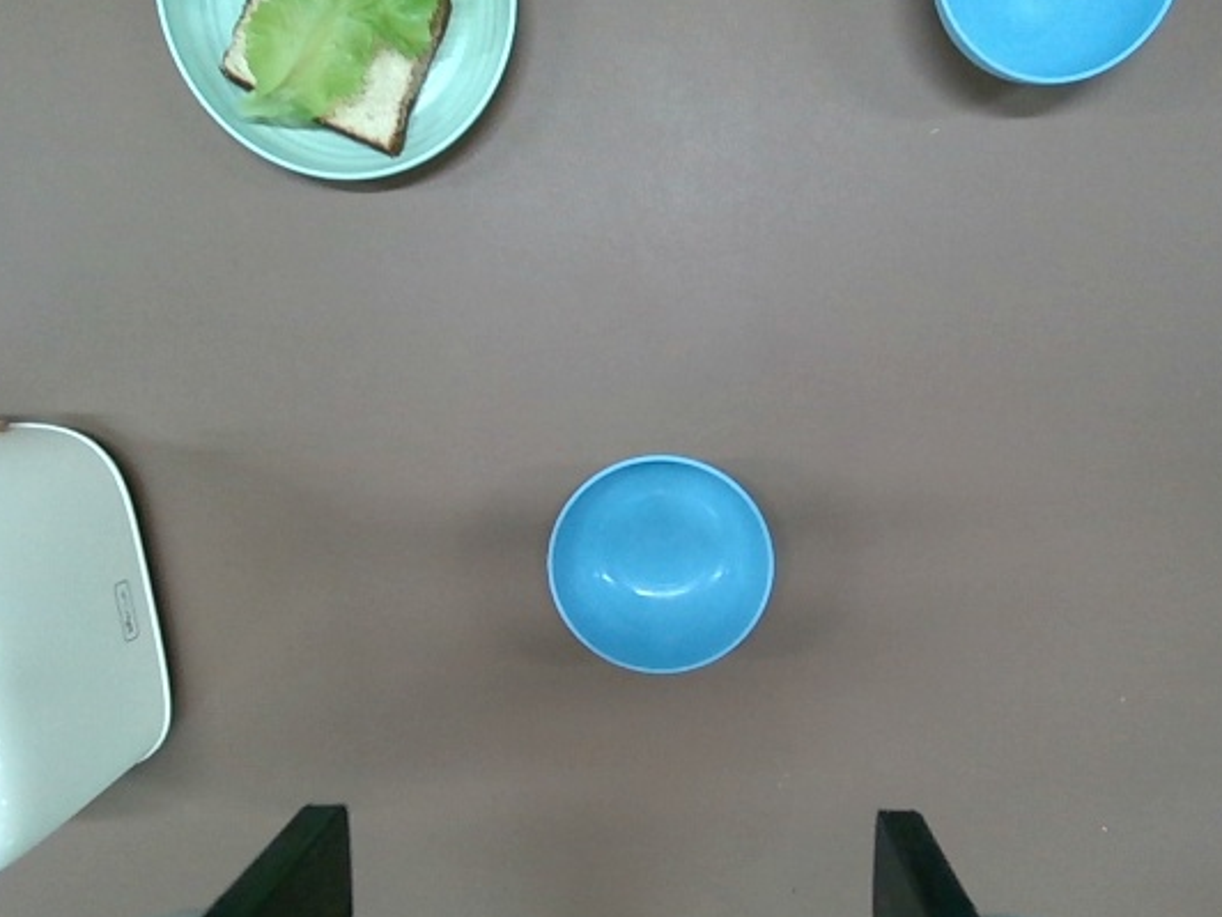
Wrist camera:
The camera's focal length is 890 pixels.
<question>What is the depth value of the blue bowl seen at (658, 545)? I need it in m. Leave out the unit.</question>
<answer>0.576</answer>
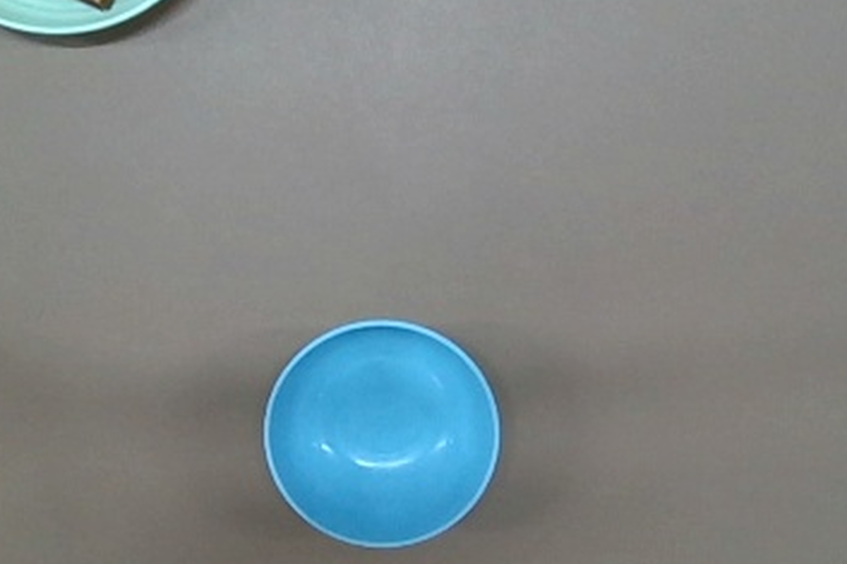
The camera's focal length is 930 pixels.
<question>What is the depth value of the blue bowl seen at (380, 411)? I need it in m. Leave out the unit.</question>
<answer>0.576</answer>
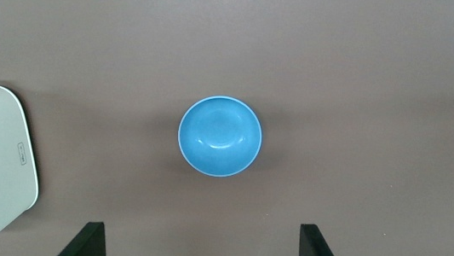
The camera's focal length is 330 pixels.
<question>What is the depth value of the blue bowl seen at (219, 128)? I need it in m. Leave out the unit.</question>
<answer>0.576</answer>
